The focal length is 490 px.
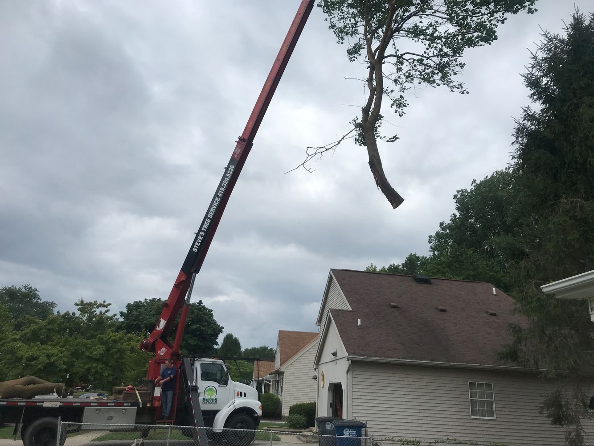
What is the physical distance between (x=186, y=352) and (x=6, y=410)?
33187mm

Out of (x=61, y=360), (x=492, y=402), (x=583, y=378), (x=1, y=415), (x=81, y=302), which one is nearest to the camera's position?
(x=1, y=415)

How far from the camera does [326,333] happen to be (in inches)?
777

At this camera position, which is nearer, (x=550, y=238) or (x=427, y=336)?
(x=550, y=238)

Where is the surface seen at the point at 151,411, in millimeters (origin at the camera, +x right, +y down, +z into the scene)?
(-3750, 4860, 12703)

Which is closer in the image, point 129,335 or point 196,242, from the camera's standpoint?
point 196,242

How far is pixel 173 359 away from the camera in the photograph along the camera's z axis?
1318 cm

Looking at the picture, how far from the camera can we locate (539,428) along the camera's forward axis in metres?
16.5

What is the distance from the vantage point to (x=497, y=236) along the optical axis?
43875mm

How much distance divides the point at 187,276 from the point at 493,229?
37775mm

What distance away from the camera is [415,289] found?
21.3 m

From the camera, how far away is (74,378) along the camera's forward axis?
21062 mm

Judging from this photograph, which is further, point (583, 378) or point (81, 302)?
point (81, 302)

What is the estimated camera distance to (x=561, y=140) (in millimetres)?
14328

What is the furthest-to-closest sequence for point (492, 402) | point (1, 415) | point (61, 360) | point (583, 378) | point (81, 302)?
point (81, 302) → point (61, 360) → point (492, 402) → point (583, 378) → point (1, 415)

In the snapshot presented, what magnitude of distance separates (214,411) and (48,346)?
394 inches

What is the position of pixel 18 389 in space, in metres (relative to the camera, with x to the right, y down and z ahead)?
(-6.74, 4.03, 11.91)

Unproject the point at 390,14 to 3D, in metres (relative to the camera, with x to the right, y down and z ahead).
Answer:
(2.01, -4.47, 10.56)

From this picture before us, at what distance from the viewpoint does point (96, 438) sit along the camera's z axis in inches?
561

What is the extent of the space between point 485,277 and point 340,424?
89.4ft

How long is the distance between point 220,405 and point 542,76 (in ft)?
46.1

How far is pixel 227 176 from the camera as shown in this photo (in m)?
13.9

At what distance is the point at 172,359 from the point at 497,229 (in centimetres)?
3833
